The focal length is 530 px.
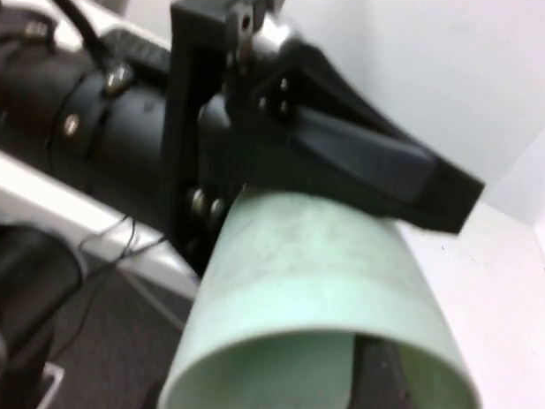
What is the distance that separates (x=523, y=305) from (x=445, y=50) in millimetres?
405

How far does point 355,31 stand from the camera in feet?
2.841

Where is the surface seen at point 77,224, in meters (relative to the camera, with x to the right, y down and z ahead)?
(-0.200, 0.021, 0.546)

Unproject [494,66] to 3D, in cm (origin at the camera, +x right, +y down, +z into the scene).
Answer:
(34.8, -21.7, 85.5)

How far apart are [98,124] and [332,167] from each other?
0.107 metres

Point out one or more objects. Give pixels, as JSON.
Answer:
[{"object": "pale mint-green cup", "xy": [315, 276]}]

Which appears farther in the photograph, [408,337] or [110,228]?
[110,228]

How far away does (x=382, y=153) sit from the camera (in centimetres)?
14.7

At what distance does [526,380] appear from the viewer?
650 millimetres

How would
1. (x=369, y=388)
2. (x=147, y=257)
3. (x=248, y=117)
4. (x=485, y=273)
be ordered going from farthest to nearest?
1. (x=485, y=273)
2. (x=147, y=257)
3. (x=248, y=117)
4. (x=369, y=388)

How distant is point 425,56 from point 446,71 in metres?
0.044

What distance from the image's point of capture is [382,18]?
846 mm

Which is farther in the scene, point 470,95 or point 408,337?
point 470,95

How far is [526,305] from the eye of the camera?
0.778 meters

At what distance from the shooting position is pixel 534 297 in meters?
0.804

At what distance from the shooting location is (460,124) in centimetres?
91.5

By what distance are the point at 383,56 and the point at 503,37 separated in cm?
17.8

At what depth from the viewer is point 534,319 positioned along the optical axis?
2.488 feet
